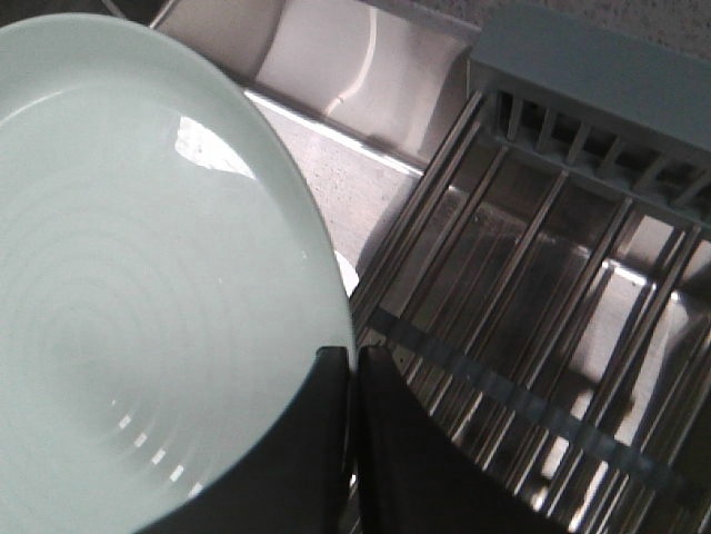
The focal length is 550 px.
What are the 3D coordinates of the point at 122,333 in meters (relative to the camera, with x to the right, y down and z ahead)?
(-0.067, 0.024, 0.157)

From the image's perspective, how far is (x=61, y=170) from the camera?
0.16 m

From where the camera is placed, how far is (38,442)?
162 mm

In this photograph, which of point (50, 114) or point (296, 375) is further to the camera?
point (50, 114)

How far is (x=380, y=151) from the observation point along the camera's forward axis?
1.462 ft

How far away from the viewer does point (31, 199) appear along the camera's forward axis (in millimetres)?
167

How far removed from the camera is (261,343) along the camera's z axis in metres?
0.14

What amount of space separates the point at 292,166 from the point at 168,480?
93mm

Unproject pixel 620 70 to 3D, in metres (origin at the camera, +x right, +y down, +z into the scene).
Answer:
(0.109, -0.074, 0.226)

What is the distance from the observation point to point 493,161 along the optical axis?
0.32m

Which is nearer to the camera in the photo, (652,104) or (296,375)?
(296,375)

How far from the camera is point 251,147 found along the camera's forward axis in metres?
0.14

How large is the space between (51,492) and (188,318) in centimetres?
6.6

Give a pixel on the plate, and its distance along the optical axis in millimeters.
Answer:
(133, 289), 156 millimeters

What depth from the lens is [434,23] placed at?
0.919 ft

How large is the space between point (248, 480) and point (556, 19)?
0.789 feet

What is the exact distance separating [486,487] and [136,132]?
0.13 meters
